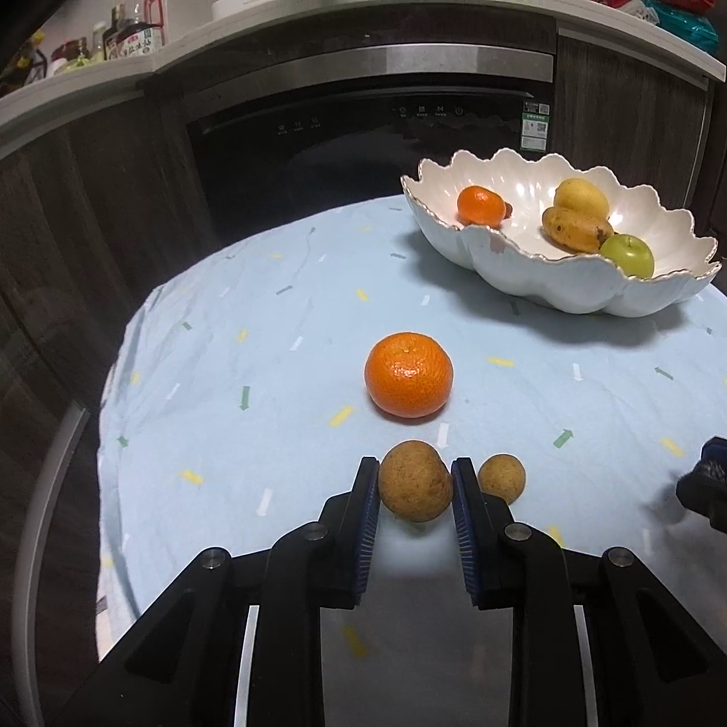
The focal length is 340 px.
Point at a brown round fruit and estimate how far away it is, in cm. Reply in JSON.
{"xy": [414, 478], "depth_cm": 10.3}
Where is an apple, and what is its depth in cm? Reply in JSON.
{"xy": [626, 251], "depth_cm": 20.9}
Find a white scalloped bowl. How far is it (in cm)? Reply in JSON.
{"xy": [514, 256], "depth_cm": 17.8}
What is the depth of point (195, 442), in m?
0.17
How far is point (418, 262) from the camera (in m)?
0.28
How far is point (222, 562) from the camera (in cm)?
6.3
